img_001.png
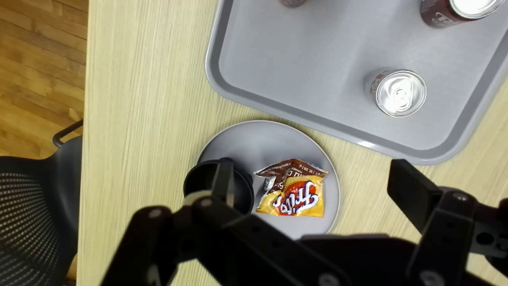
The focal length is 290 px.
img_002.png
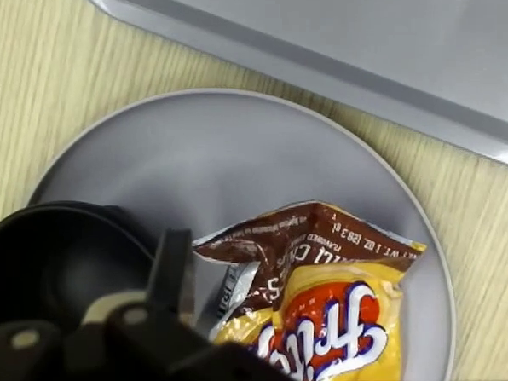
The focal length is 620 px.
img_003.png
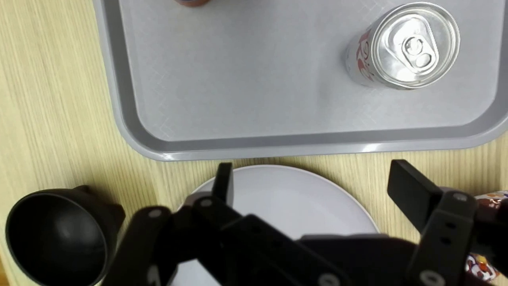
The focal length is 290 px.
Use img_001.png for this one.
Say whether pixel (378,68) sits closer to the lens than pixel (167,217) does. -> no
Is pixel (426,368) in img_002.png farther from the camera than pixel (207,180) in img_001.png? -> no
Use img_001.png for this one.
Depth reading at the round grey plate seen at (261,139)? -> around 499 millimetres
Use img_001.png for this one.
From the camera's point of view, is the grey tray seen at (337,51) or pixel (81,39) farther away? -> pixel (81,39)
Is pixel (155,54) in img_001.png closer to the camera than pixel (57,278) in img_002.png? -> no
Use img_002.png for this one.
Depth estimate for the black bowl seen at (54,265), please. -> around 364 millimetres
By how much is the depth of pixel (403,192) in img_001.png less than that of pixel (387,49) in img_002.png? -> 183 millimetres
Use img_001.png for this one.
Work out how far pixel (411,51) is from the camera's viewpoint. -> around 414 millimetres
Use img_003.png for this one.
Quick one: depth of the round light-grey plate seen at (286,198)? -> around 331 millimetres
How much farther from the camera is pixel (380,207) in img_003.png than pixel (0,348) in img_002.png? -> 221 millimetres
